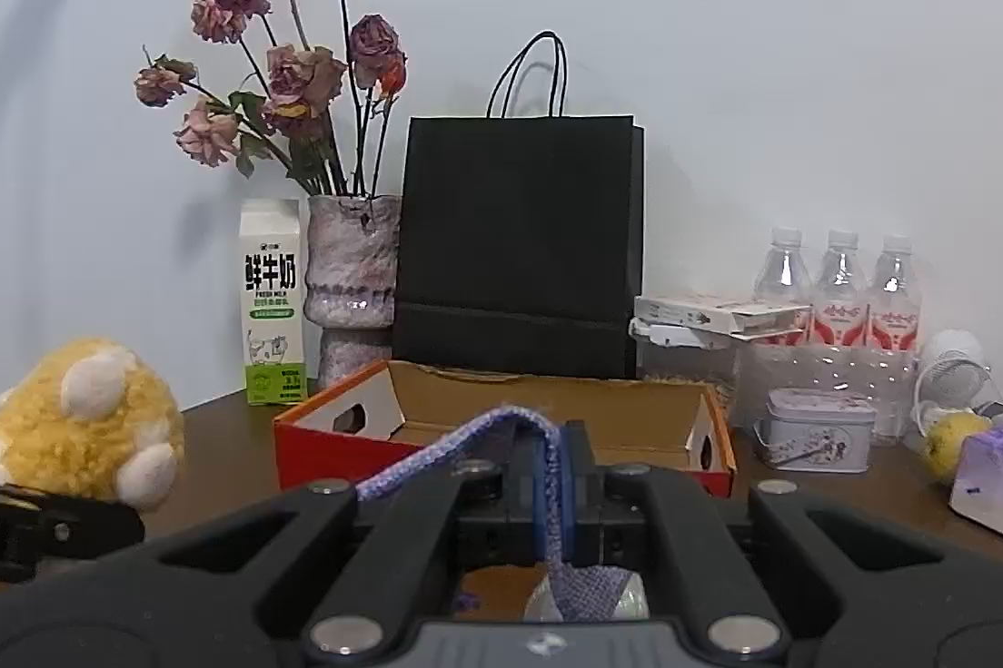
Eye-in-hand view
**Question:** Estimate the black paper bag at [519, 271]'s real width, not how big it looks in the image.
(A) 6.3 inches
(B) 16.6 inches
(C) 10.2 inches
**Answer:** (C)

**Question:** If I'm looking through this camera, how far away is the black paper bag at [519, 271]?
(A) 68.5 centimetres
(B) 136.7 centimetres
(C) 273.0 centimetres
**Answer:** (A)

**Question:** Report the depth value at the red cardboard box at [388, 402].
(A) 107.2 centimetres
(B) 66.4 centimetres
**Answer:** (B)

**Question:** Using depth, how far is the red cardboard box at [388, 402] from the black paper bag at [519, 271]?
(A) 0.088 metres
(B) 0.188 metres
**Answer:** (B)

